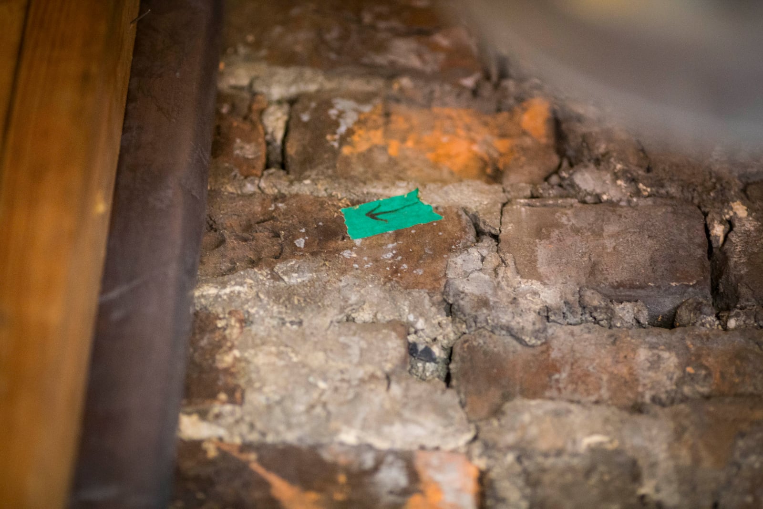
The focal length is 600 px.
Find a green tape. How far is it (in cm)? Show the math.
Position in the image: (387, 215)
Edge pixels: (344, 223), (431, 207)
Span in pixels = √((431 - 344)² + (223 - 207)²) = 88 px
Physical span ≈ 6.3 cm
Depth = focal length × physical span / span in pixels = 600 × 6.3 / 88 = 43.0 cm
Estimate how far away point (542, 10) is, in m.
0.523
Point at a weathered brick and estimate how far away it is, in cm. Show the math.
Position in the image: (417, 140)
Edge pixels: (288, 135), (551, 146)
Span in pixels = √((551 - 288)² + (146 - 135)²) = 263 px
Physical span ≈ 20.4 cm
Depth = focal length × physical span / span in pixels = 600 × 20.4 / 263 = 46.5 cm
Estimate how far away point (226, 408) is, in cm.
36.5
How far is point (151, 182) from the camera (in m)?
0.363
